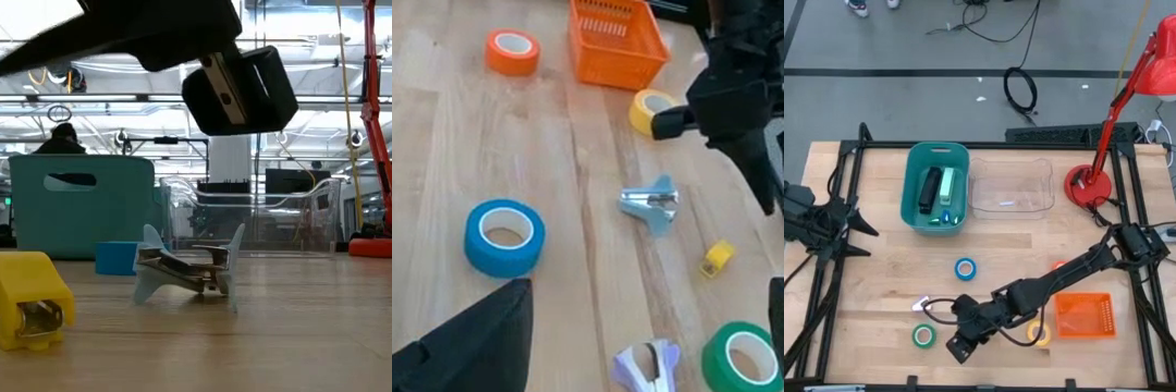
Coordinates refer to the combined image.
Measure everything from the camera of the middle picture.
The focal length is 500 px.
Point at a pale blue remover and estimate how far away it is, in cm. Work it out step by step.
Position in the image: (649, 203)
Edge pixels: (644, 187), (660, 234)
Apparent size = √((660 - 644)² + (234 - 187)²) = 50 px
Real size ≈ 4.6 cm
Depth = focal length × real size / apparent size = 500 × 4.6 / 50 = 46.0 cm
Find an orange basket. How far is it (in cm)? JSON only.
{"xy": [618, 34], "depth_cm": 68.7}
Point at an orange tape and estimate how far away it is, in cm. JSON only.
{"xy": [512, 52], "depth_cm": 55.6}
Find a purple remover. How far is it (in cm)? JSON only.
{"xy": [651, 377], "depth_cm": 35.3}
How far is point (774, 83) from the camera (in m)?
0.32
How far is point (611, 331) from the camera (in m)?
0.38
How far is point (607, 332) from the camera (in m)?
0.38
